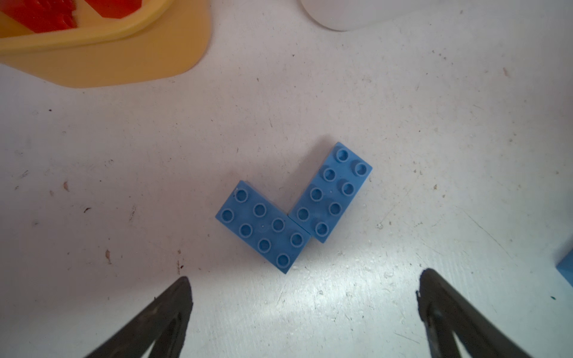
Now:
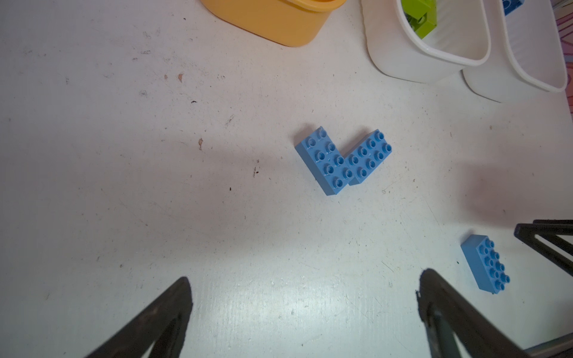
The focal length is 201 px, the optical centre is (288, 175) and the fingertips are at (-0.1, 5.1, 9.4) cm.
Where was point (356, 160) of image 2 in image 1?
[305, 214]
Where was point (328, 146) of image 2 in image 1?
[253, 210]
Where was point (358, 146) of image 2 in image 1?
[308, 185]
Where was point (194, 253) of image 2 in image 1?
out of view
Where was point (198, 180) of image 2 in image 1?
[116, 301]
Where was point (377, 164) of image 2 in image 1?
[346, 204]
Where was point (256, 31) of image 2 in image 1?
[130, 80]
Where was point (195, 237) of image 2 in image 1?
out of view
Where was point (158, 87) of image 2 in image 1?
[48, 208]
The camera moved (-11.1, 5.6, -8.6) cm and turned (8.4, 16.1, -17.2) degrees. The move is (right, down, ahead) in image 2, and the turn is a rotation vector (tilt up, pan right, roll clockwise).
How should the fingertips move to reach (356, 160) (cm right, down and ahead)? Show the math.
Match in image 1: (305, 214)
Lens distortion: small
Corrected for the turn = (305, 214) rotated by (-8.4, -16.1, 17.2) degrees = (230, 242)
Disparity in x = 230 - 356 = -126 px
Pixels from centre = 230 - 288 = -58 px
Depth = (focal length * move right - pixels from centre * move ahead) / disparity = (201 * (-11.1) - (-58) * (-8.6)) / (-126) = (-2231.1 - 498.8) / (-126) = -2729.9 / (-126) = 21.7 cm
Right of the camera = (x - centre x) * depth / focal length = (356 - 288) * 21.7 / 201 = 7.3 cm
Down from the camera = (y - centre y) * depth / focal length = (160 - 175) * 21.7 / 201 = -1.6 cm
From the fingertips = (right, down, depth) - fingertips = (7.3, -1.6, 21.7) - (-0.1, 5.1, 9.4) = (7.4, -6.7, 12.3) cm
Between the fingers? no
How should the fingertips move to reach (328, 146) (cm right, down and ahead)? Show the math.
Match in image 1: (253, 210)
Lens distortion: small
Corrected for the turn = (253, 210) rotated by (-8.4, -16.1, 17.2) degrees = (173, 223)
Disparity in x = 173 - 328 = -155 px
Pixels from centre = 173 - 288 = -115 px
Depth = (focal length * move right - pixels from centre * move ahead) / disparity = (201 * (-11.1) - (-115) * (-8.6)) / (-155) = (-2231.1 - 989) / (-155) = -3220.1 / (-155) = 20.8 cm
Right of the camera = (x - centre x) * depth / focal length = (328 - 288) * 20.8 / 201 = 4.1 cm
Down from the camera = (y - centre y) * depth / focal length = (146 - 175) * 20.8 / 201 = -3.0 cm
From the fingertips = (right, down, depth) - fingertips = (4.1, -3.0, 20.8) - (-0.1, 5.1, 9.4) = (4.2, -8.1, 11.4) cm
Between the fingers? no
